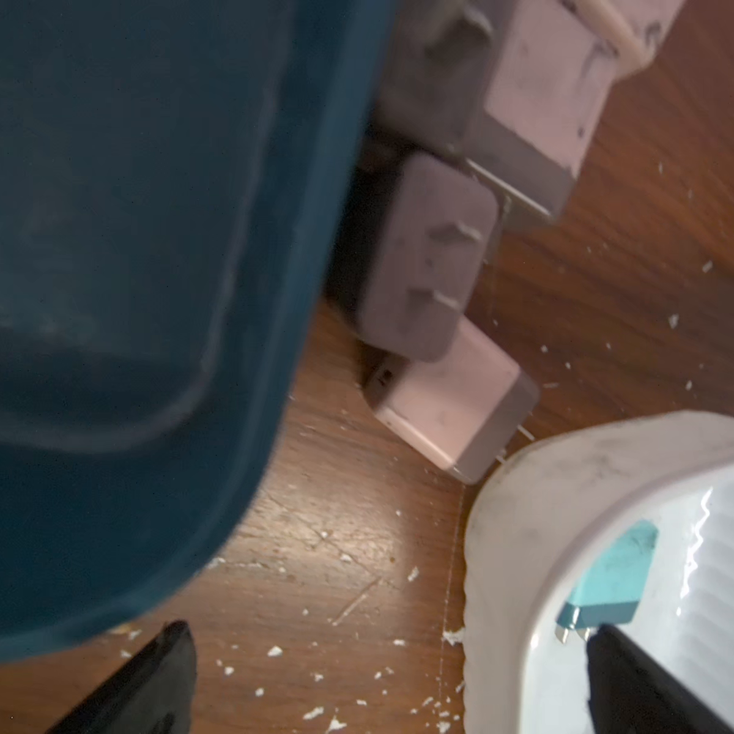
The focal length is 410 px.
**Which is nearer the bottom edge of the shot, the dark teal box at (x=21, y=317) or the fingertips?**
The fingertips are nearer the bottom of the shot than the dark teal box at (x=21, y=317).

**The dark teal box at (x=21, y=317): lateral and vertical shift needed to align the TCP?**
Approximately 0.099 m left and 0.053 m up.

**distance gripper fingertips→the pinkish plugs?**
I estimate 0.077 m.

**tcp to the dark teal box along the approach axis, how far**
About 0.045 m.

